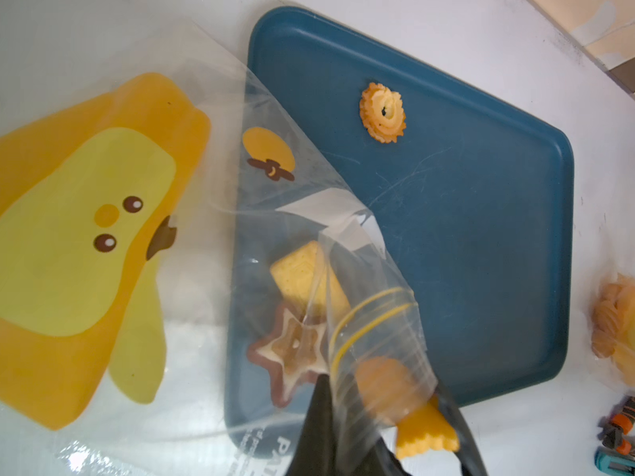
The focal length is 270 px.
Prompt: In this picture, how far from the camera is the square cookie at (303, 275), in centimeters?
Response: Looks like 16.1cm.

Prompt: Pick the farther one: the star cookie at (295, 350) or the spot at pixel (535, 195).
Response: The spot at pixel (535, 195) is further.

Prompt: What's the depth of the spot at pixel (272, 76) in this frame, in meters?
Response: I'd say 0.174m.

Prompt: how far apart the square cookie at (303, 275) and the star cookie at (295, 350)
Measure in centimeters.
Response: About 4.2cm.

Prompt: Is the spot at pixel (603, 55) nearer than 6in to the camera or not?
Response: No

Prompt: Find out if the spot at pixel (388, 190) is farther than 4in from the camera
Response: Yes

